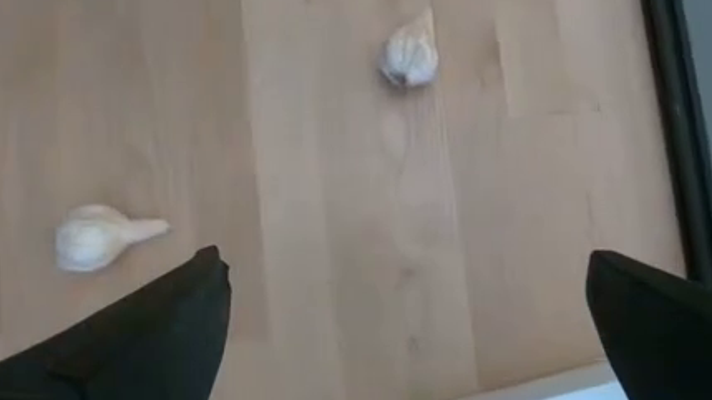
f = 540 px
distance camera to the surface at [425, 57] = 36.0 centimeters
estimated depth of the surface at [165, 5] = 39.8 centimeters
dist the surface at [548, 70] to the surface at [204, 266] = 36.0 centimeters
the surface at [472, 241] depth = 38.5 centimeters
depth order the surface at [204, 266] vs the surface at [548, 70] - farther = the surface at [548, 70]
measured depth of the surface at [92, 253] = 34.6 centimeters
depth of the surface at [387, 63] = 36.7 centimeters
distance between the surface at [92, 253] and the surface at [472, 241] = 25.5 centimeters
